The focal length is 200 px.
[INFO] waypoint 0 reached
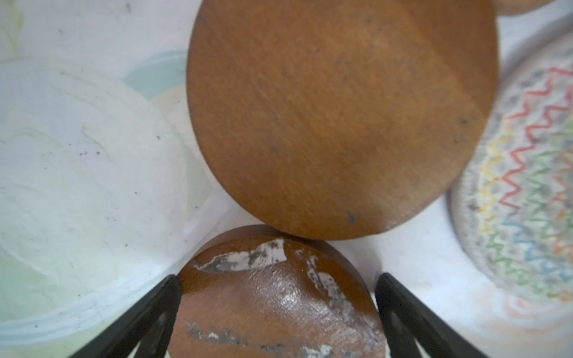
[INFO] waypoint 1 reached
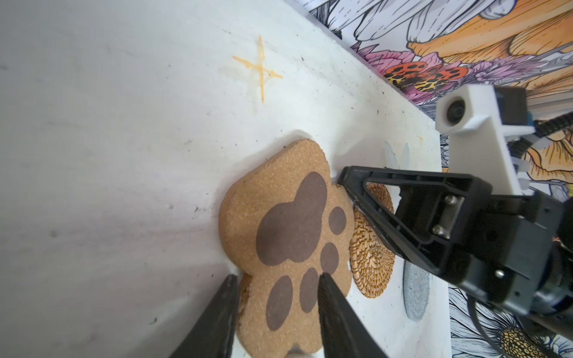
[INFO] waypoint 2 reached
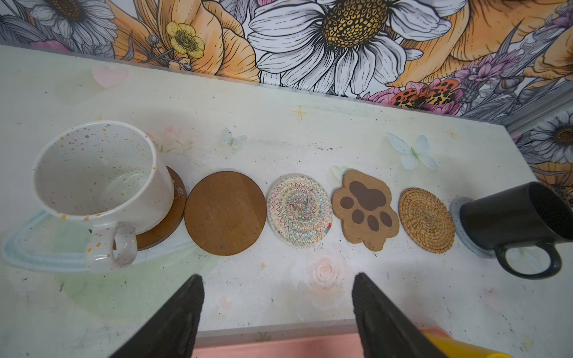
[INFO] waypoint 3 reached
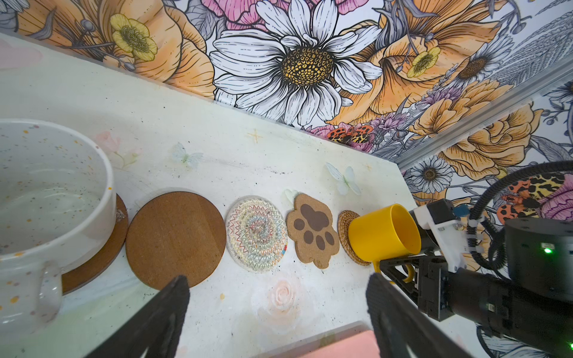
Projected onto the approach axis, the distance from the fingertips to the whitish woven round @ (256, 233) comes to 7 in.
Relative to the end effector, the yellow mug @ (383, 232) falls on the right.
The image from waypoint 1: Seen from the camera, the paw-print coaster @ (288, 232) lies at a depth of 5 in.
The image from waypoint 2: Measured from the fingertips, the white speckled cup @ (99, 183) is 10 in away.
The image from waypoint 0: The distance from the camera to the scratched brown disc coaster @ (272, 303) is 4 in.
